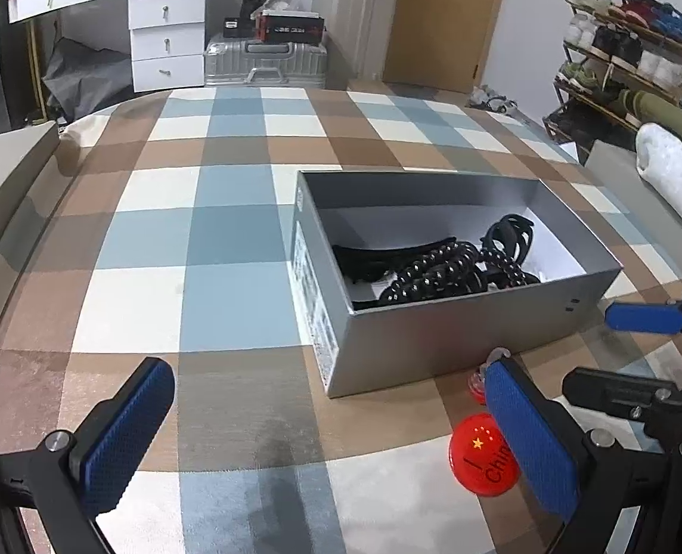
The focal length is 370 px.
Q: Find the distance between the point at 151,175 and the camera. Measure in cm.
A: About 27.9 cm.
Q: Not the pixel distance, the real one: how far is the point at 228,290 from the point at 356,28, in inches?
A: 62.3 in
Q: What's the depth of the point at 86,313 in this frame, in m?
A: The camera is 0.175 m from the point at 86,313.
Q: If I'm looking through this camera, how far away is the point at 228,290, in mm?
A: 207 mm or so.
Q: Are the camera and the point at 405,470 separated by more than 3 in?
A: yep
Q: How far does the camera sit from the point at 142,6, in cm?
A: I'd estimate 104.4 cm.
